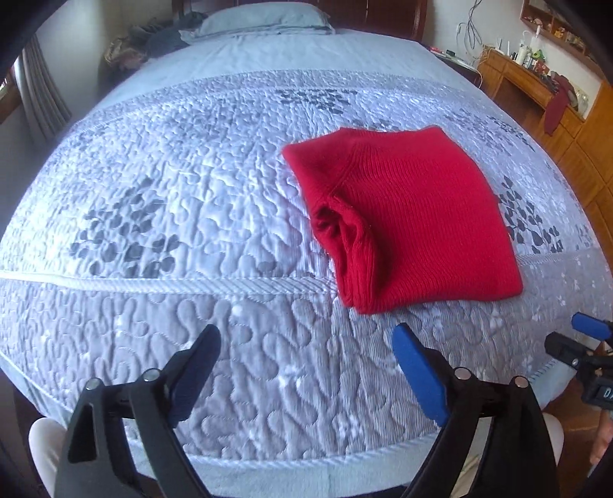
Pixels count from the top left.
Question: Need to know if the surface at [475, 329] is further from the camera than the surface at [482, 153].
A. Yes
B. No
Answer: B

Question: Where along the depth axis is the surface at [467, 303], counting from the camera?
A. 14 in
B. 8 in
Answer: B

Question: dist the surface at [325, 210] to the surface at [233, 318]?
A. 3 in
B. 5 in
C. 1 in
Answer: B

Question: How far back from the lens is the surface at [233, 318]?
A. 3 in
B. 8 in
Answer: B

Question: What distance separates the surface at [325, 210] from the camera?
A. 8 in
B. 5 in
Answer: A

Question: camera to the surface at [336, 361] distance pls
A. 12 in
B. 7 in
C. 4 in
D. 2 in
Answer: B

Question: What's the camera's distance to the surface at [475, 318]?
A. 15 in
B. 8 in
Answer: B

Question: How far would I have to move to get from the surface at [467, 303] to the surface at [336, 361] in a straight line? Round it.
Answer: 6 in

